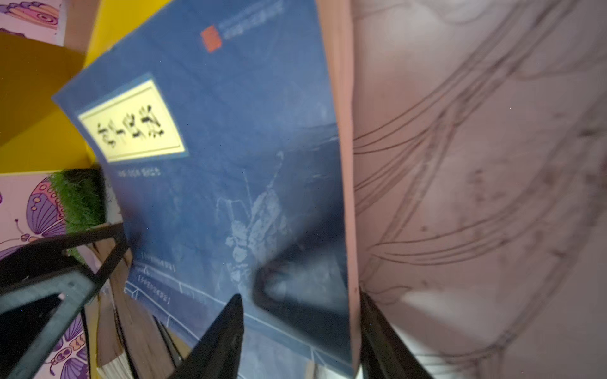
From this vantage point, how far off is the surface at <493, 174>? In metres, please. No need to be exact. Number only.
0.07

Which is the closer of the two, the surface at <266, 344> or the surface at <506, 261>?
surface at <506, 261>

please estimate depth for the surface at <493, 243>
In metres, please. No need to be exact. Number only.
0.07

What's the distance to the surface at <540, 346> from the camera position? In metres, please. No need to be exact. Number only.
0.07

